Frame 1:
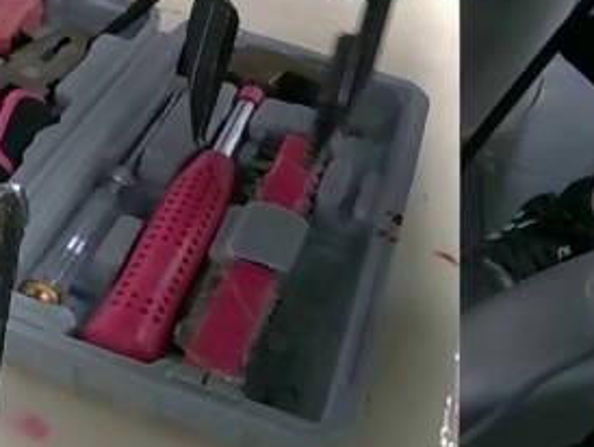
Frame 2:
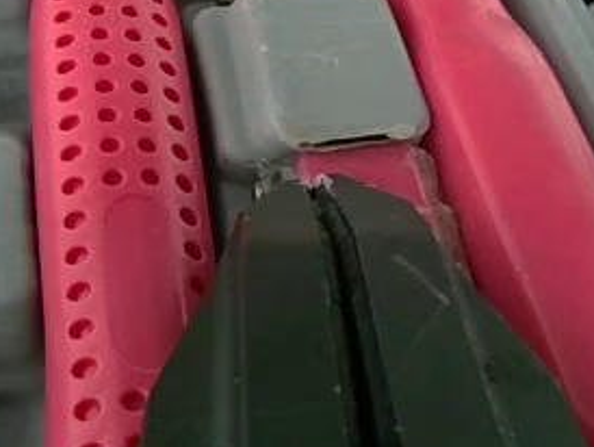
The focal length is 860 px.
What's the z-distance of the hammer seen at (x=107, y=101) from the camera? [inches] 4.0 inches
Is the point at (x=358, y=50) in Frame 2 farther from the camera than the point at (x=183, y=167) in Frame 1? No
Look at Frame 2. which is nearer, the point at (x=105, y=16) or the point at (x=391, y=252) The point at (x=391, y=252)
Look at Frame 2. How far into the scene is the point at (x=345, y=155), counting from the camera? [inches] 4.2 inches
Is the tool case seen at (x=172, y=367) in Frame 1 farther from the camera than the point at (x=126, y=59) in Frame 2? Yes
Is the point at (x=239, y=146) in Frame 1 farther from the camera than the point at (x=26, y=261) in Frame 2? Yes
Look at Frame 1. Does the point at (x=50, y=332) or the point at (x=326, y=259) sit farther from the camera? The point at (x=326, y=259)
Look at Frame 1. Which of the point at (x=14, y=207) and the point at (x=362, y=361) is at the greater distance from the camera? The point at (x=362, y=361)
